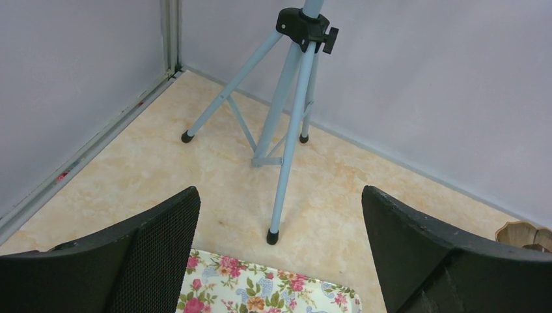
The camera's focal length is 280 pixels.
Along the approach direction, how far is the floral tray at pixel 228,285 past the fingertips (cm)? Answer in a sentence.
In the pointing direction, the distance still to close between the jaws and the floral tray at pixel 228,285 is 3.8 cm.
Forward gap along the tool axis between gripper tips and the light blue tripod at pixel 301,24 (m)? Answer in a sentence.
Counting only the direction the gripper points, the light blue tripod at pixel 301,24 is ahead of the jaw tips by 0.225 m.
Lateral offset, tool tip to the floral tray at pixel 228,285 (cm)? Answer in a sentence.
Lining my fingers up with the floral tray at pixel 228,285 takes a sideways move of 7.5 cm left.
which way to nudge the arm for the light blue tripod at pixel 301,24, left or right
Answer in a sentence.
From the hand's current position, the light blue tripod at pixel 301,24 is to the right.
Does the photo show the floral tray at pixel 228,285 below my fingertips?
Yes.
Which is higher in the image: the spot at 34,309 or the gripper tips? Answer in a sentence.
The gripper tips are higher in the image.
